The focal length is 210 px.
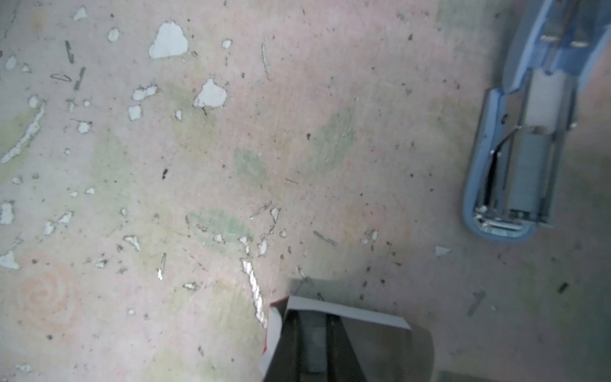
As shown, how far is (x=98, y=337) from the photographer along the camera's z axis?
111 millimetres

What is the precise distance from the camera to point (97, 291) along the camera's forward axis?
11.2 centimetres

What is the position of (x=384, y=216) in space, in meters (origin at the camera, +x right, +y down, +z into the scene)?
(0.033, 0.007, 0.097)

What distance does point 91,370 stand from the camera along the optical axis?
0.366 feet

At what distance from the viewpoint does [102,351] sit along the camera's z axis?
0.364 feet

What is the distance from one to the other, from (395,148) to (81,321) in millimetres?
179

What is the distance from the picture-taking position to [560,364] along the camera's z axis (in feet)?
0.295

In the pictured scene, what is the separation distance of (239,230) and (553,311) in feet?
0.463

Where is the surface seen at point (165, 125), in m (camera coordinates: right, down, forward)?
(-0.074, -0.035, 0.109)

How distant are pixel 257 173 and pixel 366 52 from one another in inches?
2.87

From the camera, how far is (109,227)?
0.365 ft

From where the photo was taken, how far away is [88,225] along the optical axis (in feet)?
0.369

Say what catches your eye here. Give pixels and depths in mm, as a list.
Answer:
- box [364,315]: 91 mm

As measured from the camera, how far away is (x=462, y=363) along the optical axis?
9.4cm

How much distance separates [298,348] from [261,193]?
0.062m
